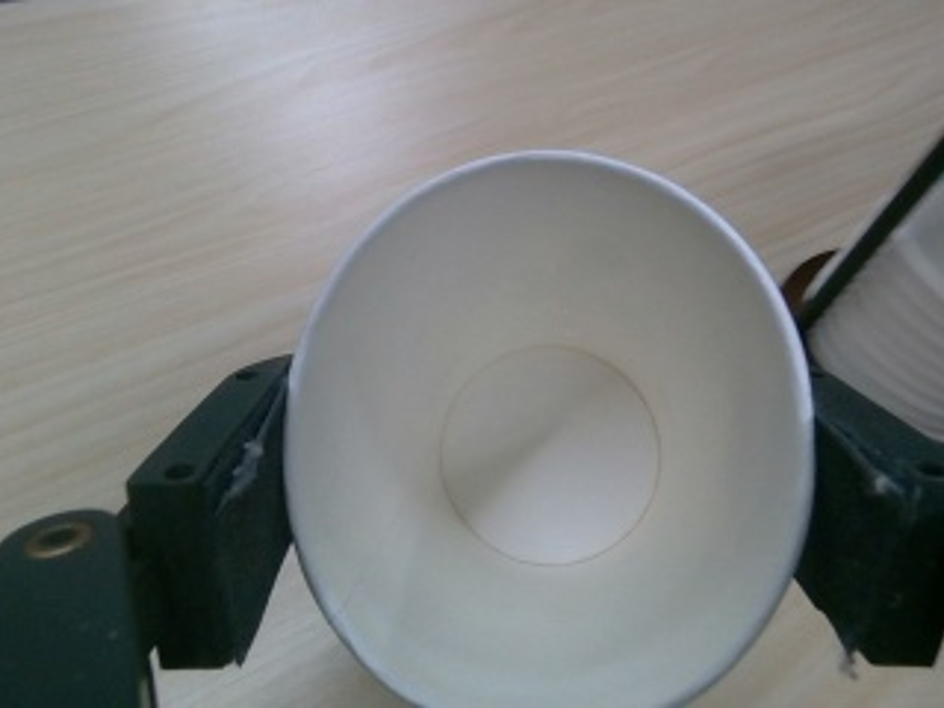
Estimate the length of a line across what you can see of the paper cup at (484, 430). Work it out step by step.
Physical span ≈ 6.7 cm
Edges: (290, 430), (809, 430)
Apparent span = 809 − 290 = 519 px
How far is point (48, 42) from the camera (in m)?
0.28
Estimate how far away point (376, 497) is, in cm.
9.7
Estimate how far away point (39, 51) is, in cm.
27.6
